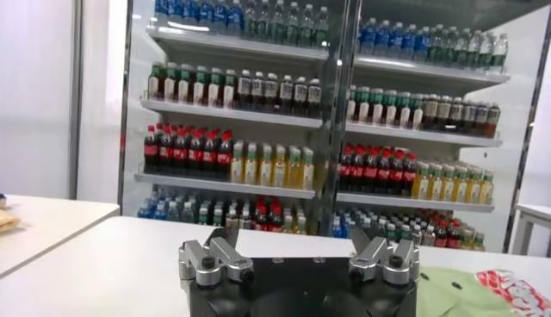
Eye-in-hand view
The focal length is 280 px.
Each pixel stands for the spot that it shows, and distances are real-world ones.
| measured distance the spot at (20, 23) to the spot at (445, 244) | 2.93 m |
| the spot at (234, 107) depth value | 1.42 m |
| range to the spot at (445, 244) | 1.50 m |
| farther of the spot at (121, 190) and the spot at (281, 135) | the spot at (281, 135) |
| depth reading for the spot at (20, 23) | 1.85 m |
